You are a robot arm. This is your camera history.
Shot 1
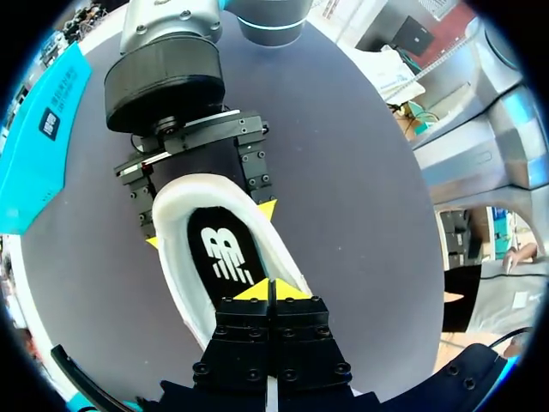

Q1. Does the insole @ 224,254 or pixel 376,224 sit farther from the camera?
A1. Pixel 376,224.

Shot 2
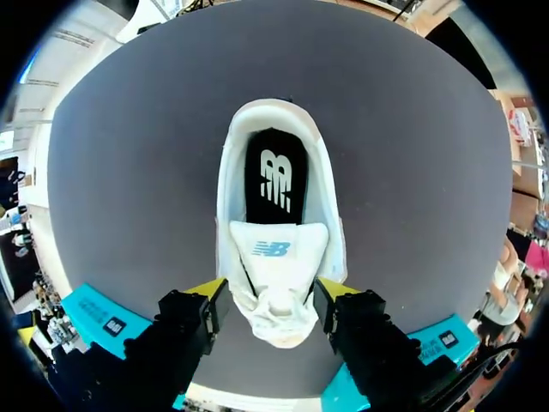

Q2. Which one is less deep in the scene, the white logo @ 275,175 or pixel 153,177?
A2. The white logo @ 275,175.

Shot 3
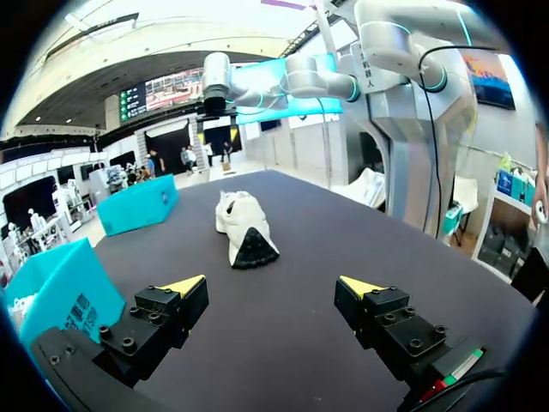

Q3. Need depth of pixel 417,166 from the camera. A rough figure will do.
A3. 53 centimeters.

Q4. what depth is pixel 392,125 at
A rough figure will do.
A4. 49 centimeters.

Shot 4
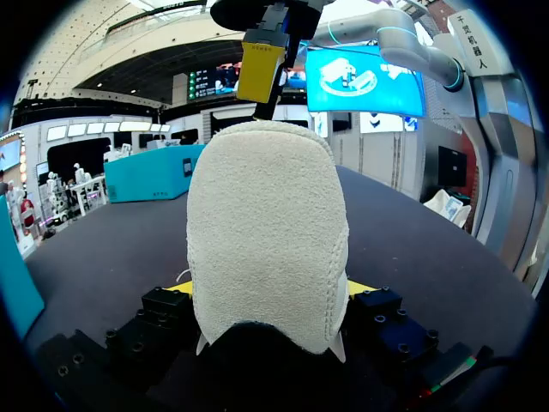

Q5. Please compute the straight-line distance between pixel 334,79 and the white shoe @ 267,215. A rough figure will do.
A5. 167 centimeters.

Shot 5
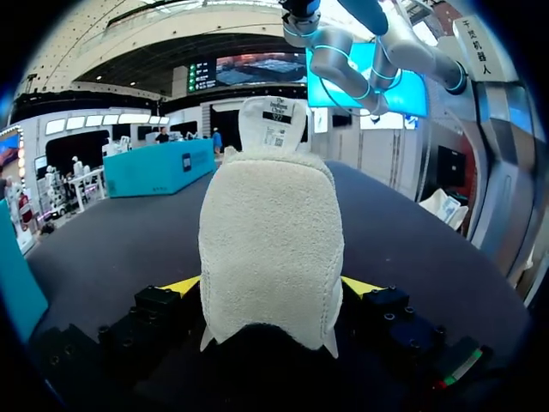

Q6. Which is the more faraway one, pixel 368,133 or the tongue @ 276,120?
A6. Pixel 368,133.

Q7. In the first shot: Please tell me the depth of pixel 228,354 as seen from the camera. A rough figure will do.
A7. 5 centimeters.

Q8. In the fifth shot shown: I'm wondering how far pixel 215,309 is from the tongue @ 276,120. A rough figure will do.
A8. 18 centimeters.

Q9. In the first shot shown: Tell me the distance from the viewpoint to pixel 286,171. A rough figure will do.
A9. 22 centimeters.

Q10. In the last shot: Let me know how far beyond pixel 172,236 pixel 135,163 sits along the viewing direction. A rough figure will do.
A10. 15 centimeters.

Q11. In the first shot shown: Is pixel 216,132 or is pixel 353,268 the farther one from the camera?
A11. Pixel 353,268.

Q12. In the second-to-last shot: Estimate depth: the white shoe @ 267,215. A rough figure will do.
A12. 5 centimeters.

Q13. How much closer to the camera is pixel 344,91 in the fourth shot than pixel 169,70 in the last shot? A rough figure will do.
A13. 314 centimeters.

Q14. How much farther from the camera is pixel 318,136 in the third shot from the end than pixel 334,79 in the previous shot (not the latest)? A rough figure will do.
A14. 278 centimeters.

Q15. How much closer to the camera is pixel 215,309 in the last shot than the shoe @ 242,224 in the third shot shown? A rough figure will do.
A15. 23 centimeters.

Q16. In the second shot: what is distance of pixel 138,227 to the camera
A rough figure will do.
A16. 24 centimeters.

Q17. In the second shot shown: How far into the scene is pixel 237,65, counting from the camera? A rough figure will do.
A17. 18 centimeters.

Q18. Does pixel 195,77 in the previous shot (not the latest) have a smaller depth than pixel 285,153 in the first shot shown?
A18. No.

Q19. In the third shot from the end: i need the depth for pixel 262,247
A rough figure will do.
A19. 30 centimeters.

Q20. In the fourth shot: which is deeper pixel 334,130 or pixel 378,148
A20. Pixel 334,130.

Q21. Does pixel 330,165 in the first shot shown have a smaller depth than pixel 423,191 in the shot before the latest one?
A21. Yes.

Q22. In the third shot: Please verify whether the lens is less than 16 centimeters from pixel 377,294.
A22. Yes.

